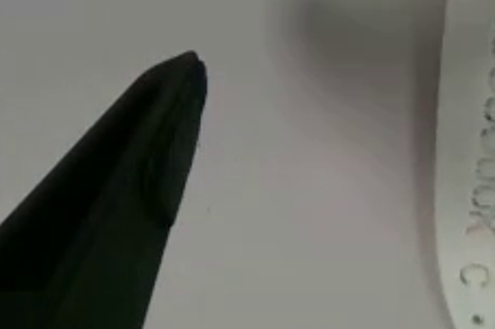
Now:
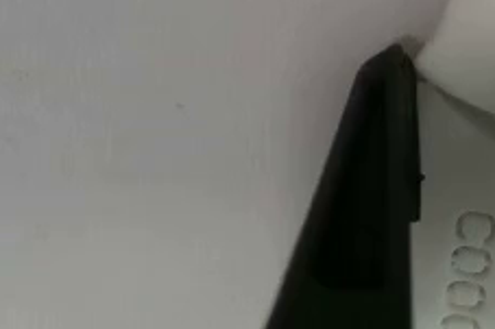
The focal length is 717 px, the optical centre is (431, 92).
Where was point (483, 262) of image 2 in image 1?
out of view
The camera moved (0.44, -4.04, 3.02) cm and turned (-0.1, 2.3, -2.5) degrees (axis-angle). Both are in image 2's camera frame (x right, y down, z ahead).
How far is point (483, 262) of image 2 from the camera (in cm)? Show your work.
Match in image 1: out of view, so can't triangulate
Estimated depth: about 13.5 cm
